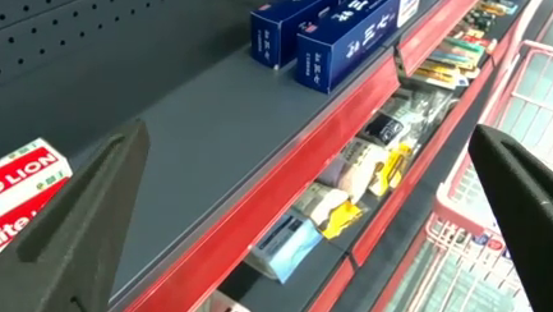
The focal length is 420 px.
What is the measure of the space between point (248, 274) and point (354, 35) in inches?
19.13

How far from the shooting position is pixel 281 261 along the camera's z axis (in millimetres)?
717

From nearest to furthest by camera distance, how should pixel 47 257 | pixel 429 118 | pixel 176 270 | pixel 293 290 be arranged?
pixel 47 257
pixel 176 270
pixel 293 290
pixel 429 118

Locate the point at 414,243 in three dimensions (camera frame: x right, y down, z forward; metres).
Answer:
(0.416, 0.265, 1.270)

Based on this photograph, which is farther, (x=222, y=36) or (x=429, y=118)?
(x=429, y=118)

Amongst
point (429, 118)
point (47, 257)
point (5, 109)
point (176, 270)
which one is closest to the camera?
point (47, 257)

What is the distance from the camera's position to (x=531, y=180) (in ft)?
0.347

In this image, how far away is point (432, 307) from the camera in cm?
120.3

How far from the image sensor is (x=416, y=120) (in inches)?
35.85

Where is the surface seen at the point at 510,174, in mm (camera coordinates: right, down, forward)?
(62, 5, 110)

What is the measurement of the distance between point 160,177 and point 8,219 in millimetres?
104

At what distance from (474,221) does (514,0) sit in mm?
1332

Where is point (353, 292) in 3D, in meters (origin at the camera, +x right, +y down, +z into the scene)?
(0.209, 0.371, 1.146)

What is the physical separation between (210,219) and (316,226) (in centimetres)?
50.4

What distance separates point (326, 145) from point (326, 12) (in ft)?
0.552

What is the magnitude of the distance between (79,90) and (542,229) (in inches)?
17.52

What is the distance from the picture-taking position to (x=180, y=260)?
0.281 m

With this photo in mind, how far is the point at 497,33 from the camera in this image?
53.97 inches

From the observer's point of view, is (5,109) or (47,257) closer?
(47,257)

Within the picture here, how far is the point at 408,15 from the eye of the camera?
0.523 m

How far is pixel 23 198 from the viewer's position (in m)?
0.280

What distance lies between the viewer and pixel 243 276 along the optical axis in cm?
74.1

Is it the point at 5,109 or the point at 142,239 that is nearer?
the point at 142,239
